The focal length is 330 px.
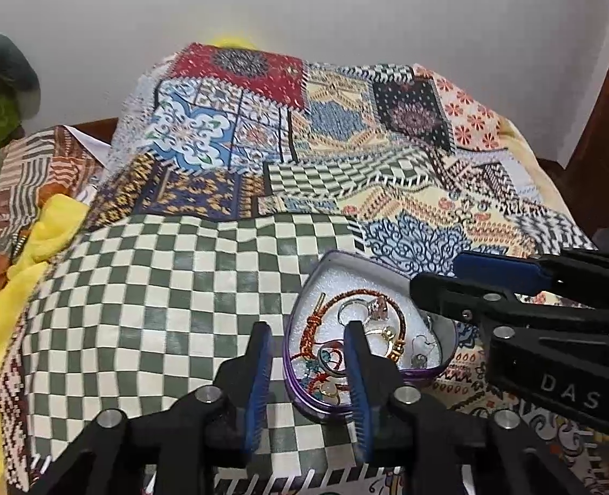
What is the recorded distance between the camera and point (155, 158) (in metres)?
0.327

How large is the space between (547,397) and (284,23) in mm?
1371

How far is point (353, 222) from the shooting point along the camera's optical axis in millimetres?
266

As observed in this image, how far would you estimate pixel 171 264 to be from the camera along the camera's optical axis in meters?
0.212

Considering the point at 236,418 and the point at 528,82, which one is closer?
the point at 236,418

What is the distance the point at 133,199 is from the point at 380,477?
29.4cm

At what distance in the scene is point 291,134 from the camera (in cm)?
47.8

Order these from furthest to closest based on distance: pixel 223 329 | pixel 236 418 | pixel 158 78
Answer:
pixel 158 78, pixel 223 329, pixel 236 418

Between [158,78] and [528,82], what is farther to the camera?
[528,82]

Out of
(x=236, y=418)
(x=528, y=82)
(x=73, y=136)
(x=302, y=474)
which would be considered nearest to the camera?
(x=236, y=418)

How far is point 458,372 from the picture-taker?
182mm

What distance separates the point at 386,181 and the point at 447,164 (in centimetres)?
15.3

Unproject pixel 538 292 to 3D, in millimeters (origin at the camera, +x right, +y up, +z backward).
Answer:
(114, -22, -132)

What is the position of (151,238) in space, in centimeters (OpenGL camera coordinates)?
(-10.9, 0.6, -22.1)

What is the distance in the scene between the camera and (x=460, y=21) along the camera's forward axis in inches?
43.18

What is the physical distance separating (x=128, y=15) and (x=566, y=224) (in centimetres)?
145.8

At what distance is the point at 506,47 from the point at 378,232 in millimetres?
1629

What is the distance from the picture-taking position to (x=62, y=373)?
0.516 feet

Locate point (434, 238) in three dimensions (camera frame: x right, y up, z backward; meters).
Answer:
(0.112, 0.008, -0.271)

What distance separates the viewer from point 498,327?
97 millimetres

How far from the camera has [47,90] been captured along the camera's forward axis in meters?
1.016

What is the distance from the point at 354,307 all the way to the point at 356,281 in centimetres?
1.8

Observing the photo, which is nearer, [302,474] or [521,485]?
[521,485]
